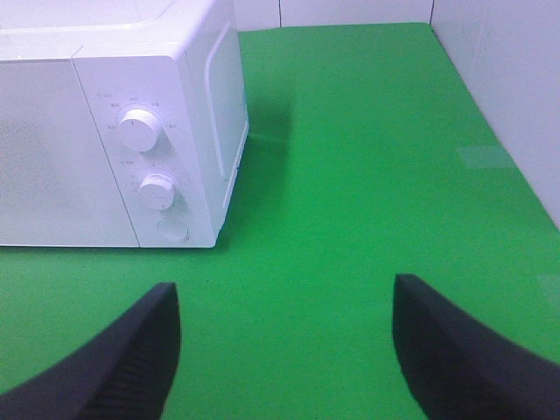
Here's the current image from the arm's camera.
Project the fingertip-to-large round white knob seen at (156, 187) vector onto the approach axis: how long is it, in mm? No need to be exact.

317 mm

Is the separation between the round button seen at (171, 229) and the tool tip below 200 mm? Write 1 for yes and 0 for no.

0

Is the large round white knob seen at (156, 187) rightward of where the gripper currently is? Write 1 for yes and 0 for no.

0

